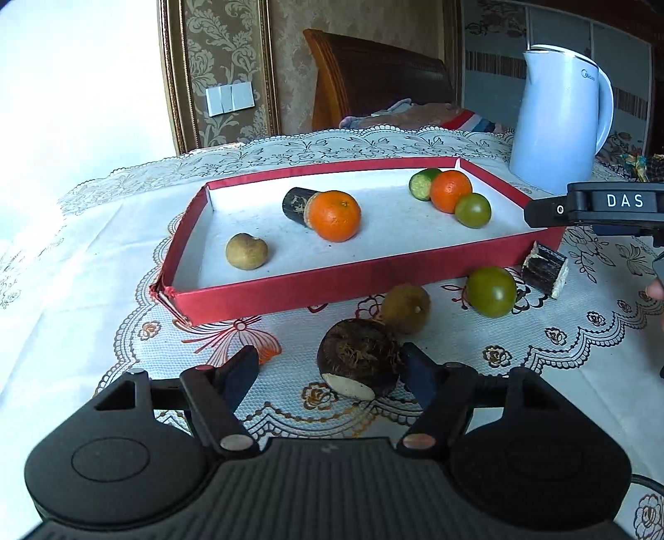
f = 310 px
Estimate the camera's range to the surface at (392, 23). In meters, please. Return JSON.
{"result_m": 1.413}
Could you estimate how far the surface at (163, 299) is from the camera? In meters, please. Return JSON.
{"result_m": 0.166}
What's nearer the camera in this picture, the surface at (279, 188) or the surface at (404, 282)? Return JSON.
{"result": "surface at (404, 282)"}
Depth estimate for the surface at (521, 415), please. In meters, please. Return JSON.
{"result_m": 0.063}
how far is the surface at (280, 315) from the surface at (521, 415) in real life
In meters, please. Return JSON.
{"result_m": 0.156}
